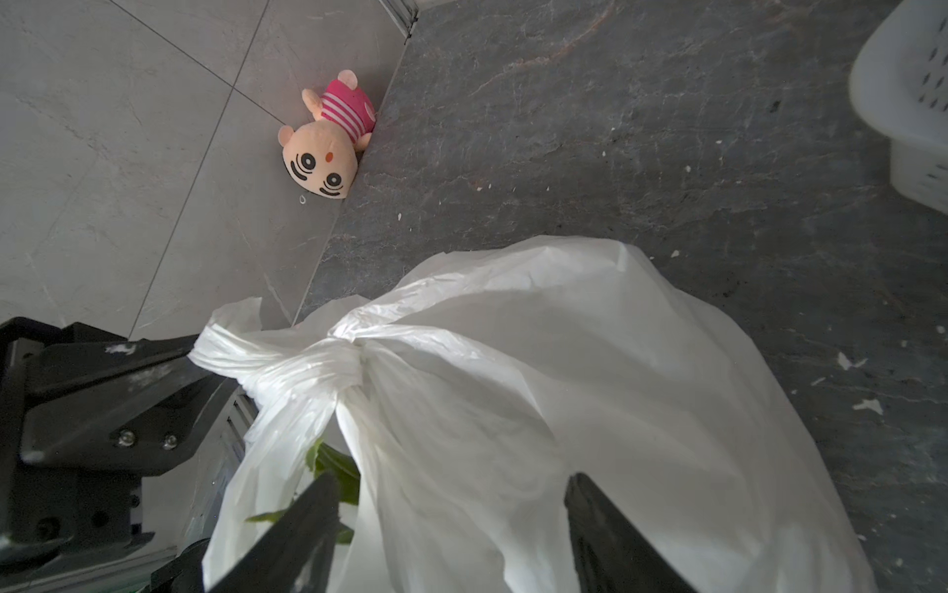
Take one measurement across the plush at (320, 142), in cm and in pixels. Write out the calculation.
Actual span ≈ 18.9 cm
Opposite edges: (303, 187), (350, 70)
Span in the image = √((350 - 303)² + (187 - 70)²) = 126 px
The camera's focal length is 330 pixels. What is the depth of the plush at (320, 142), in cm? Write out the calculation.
Distance = focal length · actual span / span in the image = 330 · 18.9 / 126 = 49.5 cm
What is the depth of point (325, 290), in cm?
53.7
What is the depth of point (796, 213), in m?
0.226
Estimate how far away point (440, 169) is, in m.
0.443
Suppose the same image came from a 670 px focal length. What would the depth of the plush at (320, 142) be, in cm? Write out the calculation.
Distance = focal length · actual span / span in the image = 670 · 18.9 / 126 = 100.5 cm
